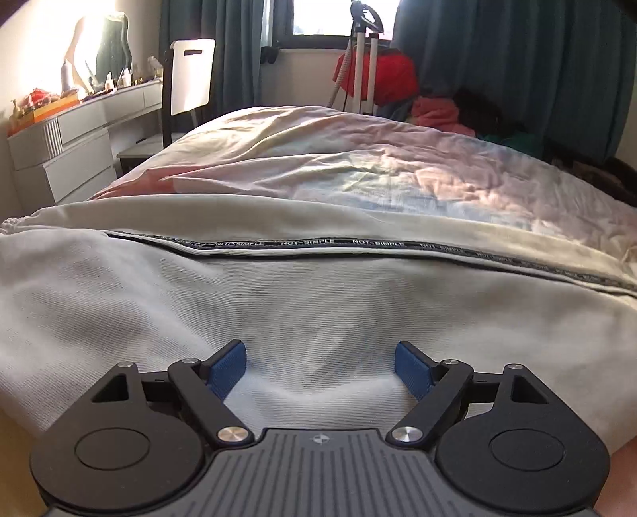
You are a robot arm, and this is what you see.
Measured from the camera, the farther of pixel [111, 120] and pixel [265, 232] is pixel [111, 120].
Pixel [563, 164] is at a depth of 1035 mm.
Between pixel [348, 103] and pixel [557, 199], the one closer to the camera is pixel [557, 199].
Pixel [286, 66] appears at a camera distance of 1394 mm.
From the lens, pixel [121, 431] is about 53 mm away.
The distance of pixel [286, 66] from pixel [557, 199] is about 1577 mm.
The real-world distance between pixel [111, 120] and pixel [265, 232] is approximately 1235 mm.
